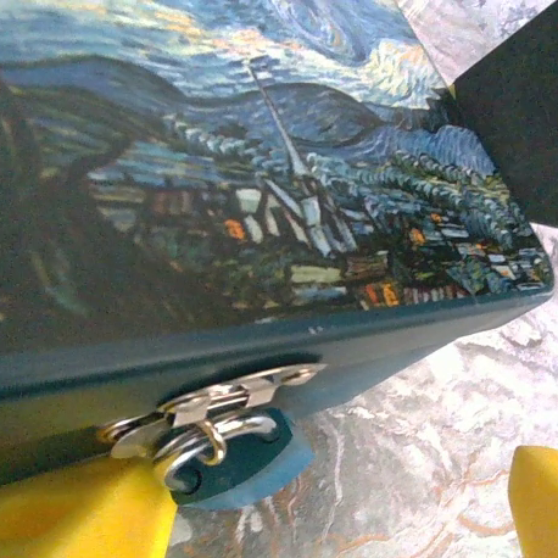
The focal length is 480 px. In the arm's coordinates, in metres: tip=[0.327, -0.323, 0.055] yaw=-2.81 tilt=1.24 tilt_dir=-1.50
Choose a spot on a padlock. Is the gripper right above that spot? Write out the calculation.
Padlock: at (260, 455)
Spot straight below the gripper: (249, 517)
Offset right in the picture ≈ -0.017 m, ignoring height (the point only appears right of the landing spot because of the viewpoint)
Offset up in the picture ≈ 0.000 m
Picture right, in the arm's axes = (cos(yaw), sin(yaw)) = (cos(-2.81), sin(-2.81)) = (-0.946, -0.326)
Picture up, in the arm's axes = (-sin(yaw), cos(yaw)) = (0.326, -0.946)
Move = offset right · picture right + offset up · picture up = -0.017 · (-0.946, -0.326) + 0.000 · (0.326, -0.946) = (0.016, 0.006) m
Target = tip + move = (0.327, -0.323) + (0.016, 0.006) = (0.343, -0.317) m
Distance to move = √(0.016² + 0.006²) = 0.017 m
Lined up (within 0.02 m)? 0.017 < 0.02, so yes
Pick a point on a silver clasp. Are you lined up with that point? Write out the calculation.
Silver clasp: at (215, 400)
Spot straight below the gripper: (249, 517)
Offset right in the picture ≈ -0.034 m
Offset up in the picture ≈ -0.002 m
Picture right, in the arm's axes = (cos(yaw), sin(yaw)) = (cos(-2.81), sin(-2.81)) = (-0.946, -0.326)
Picture up, in the arm's axes = (-sin(yaw), cos(yaw)) = (0.326, -0.946)
Move = offset right · picture right + offset up · picture up = -0.034 · (-0.946, -0.326) + (-0.002) · (0.326, -0.946) = (0.032, 0.013) m
Target = tip + move = (0.327, -0.323) + (0.032, 0.013) = (0.359, -0.310) m
Distance to move = √(0.032² + 0.013²) = 0.035 m
Lined up (within 0.02 m)? 0.035 ≥ 0.02, so no
